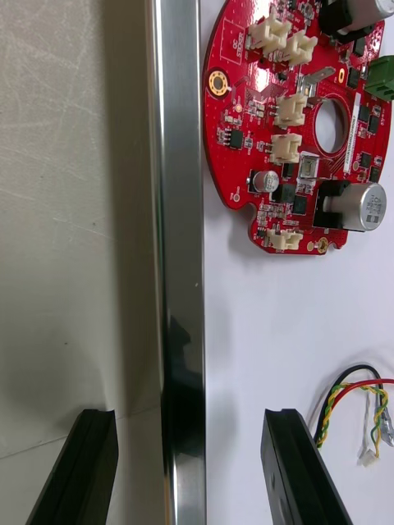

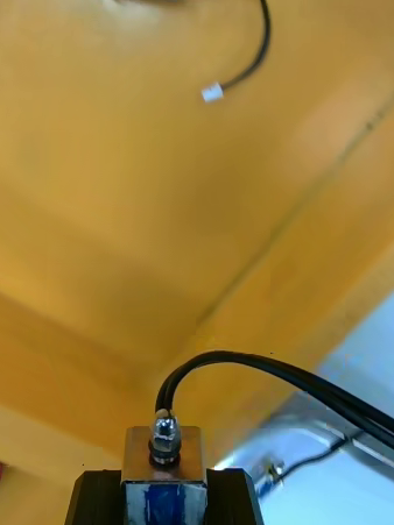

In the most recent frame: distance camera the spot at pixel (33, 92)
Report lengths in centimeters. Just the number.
19.2
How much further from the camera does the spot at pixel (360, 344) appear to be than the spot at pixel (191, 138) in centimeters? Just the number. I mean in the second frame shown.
6.6
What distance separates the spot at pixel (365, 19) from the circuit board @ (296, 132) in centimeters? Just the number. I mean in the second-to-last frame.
3.7
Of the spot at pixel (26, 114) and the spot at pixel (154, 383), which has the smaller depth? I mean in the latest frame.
spot at pixel (26, 114)
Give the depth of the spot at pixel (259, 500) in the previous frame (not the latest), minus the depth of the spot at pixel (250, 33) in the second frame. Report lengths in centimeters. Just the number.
-4.2
